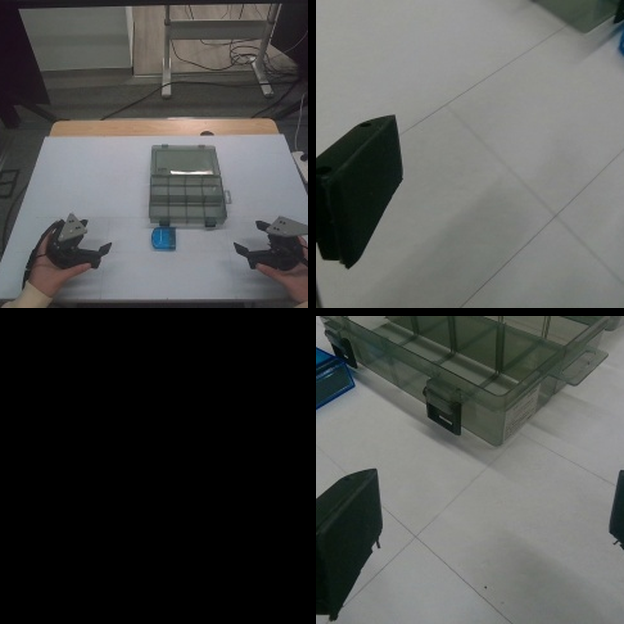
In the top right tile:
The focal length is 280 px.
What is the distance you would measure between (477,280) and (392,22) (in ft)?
0.633

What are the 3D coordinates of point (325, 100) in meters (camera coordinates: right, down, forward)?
(-0.090, -0.034, 0.186)

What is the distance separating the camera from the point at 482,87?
0.590ft

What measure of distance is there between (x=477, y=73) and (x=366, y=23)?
10.1 cm

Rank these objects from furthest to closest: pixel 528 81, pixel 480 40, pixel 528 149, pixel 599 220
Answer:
pixel 480 40, pixel 528 81, pixel 528 149, pixel 599 220

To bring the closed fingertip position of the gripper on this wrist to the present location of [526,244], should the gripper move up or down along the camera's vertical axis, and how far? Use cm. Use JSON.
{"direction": "down", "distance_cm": 4.8}

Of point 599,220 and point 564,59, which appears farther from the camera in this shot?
point 564,59

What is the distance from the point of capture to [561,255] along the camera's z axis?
0.418 ft

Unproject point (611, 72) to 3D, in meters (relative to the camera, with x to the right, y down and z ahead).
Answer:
(0.095, -0.055, 0.176)

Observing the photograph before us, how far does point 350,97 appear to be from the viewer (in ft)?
0.610

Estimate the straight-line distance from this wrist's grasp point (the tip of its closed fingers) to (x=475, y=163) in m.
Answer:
0.050

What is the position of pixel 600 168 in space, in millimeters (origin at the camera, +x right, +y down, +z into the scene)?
(71, 8, 144)

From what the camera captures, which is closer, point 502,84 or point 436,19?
point 502,84

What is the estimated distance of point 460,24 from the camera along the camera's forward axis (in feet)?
0.695

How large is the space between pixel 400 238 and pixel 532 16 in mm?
183

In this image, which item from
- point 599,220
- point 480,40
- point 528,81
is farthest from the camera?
point 480,40

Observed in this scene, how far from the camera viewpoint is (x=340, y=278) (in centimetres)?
13.3

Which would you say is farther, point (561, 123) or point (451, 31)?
point (451, 31)

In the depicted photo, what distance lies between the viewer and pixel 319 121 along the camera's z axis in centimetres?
17.8

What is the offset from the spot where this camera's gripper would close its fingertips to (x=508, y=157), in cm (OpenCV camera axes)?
(0.5, 0.6, 4.7)

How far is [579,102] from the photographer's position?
0.547 ft

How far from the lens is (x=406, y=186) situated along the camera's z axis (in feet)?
0.498

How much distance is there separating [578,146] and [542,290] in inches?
3.06

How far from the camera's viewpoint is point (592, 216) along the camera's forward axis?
0.134 m

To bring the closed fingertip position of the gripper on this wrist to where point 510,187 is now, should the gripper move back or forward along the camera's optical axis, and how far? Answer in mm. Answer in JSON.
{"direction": "forward", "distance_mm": 38}

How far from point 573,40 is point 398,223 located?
16.8cm

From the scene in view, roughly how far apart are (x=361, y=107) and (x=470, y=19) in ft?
0.345
